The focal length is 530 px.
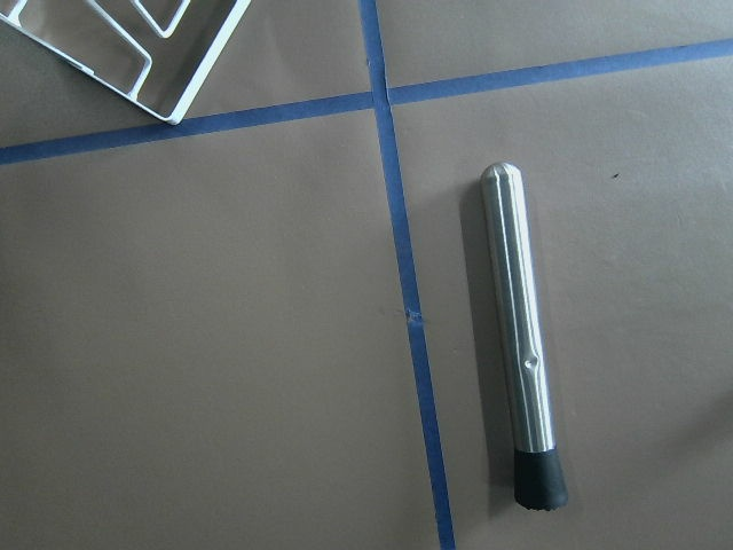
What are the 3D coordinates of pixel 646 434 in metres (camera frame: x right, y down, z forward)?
(0.180, 0.101, 0.343)

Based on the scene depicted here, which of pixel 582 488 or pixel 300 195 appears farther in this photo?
pixel 582 488

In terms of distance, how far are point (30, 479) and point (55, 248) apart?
0.476 feet

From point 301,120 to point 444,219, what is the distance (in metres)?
0.104

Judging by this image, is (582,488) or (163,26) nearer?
(163,26)

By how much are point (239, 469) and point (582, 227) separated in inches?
10.28

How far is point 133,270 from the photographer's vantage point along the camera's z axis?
1.052 ft

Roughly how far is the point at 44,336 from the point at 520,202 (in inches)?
11.65

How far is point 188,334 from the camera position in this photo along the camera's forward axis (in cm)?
32.5

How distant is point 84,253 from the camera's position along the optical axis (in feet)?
1.045

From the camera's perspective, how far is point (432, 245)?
327mm

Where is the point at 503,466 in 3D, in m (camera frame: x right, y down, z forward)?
(0.087, 0.121, 0.341)

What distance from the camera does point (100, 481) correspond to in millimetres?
331

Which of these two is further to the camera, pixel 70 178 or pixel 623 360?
pixel 623 360

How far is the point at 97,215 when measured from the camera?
317 millimetres

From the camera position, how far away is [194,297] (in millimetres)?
324

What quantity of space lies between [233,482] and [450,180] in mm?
232

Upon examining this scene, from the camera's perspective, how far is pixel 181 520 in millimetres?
335

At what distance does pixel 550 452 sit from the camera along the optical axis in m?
0.320

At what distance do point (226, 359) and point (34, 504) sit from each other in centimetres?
15.1

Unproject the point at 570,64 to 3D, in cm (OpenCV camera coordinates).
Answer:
(12.3, -12.9, 32.1)
